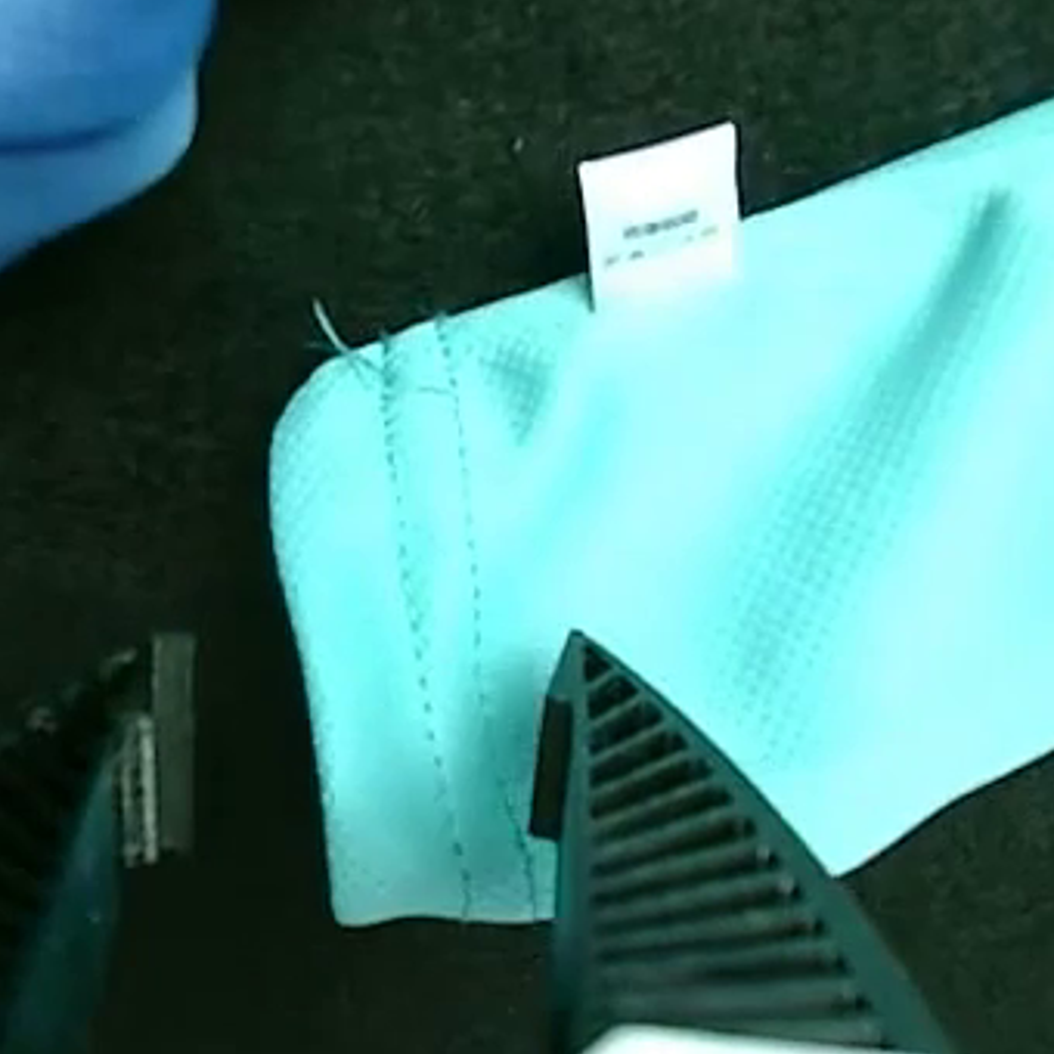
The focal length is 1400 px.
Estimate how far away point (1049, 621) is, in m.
0.167
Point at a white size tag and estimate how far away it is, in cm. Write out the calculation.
Position in the image: (661, 206)
Edge pixels: (588, 229), (738, 204)
Apparent size = sqrt((738 - 588)^2 + (229 - 204)^2) = 152 px
Real size ≈ 1.7 cm
Depth = focal length * real size / apparent size = 1400 * 1.7 / 152 = 15.7 cm
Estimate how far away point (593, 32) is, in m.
0.154
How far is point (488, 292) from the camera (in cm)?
16.4
